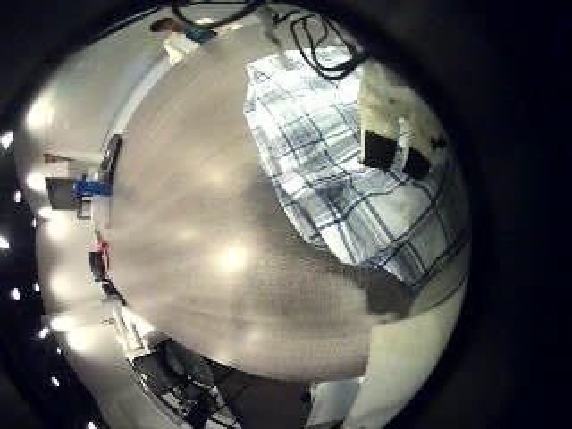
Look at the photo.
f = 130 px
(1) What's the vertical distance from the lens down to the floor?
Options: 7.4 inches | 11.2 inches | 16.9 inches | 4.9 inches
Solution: 4.9 inches
